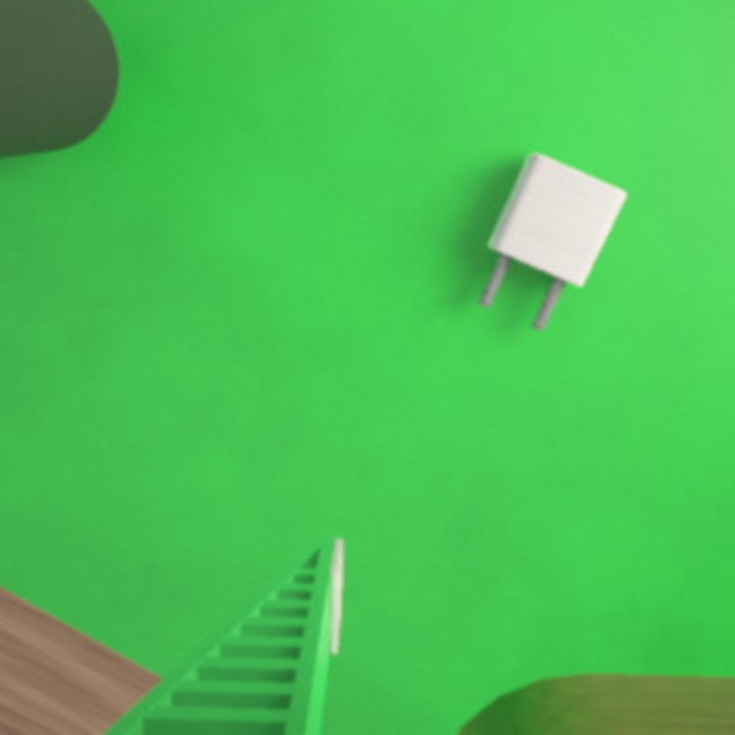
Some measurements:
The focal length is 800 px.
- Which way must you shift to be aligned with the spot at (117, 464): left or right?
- Left.
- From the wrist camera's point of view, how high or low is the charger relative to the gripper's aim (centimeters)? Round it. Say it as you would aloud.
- Seven centimetres up.
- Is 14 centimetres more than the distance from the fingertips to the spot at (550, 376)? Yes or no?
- Yes.
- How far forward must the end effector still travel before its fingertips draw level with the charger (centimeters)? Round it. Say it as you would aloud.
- Ten centimetres.
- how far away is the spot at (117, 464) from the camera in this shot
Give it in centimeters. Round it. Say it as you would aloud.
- Twenty-nine centimetres.
